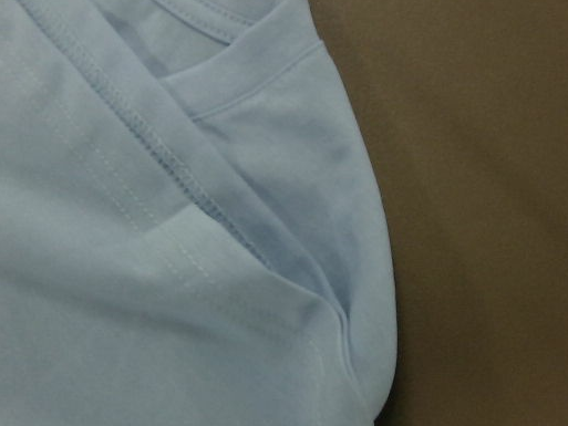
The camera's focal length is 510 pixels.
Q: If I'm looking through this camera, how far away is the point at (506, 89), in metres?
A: The depth is 0.164 m.
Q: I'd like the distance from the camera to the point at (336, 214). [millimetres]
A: Looks like 166 mm.
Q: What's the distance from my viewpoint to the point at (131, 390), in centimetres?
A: About 16.9 cm.
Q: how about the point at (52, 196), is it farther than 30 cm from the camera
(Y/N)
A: N
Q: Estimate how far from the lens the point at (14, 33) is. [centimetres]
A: 18.4 cm, roughly.
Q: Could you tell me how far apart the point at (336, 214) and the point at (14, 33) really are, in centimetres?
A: The distance is about 13.3 cm.
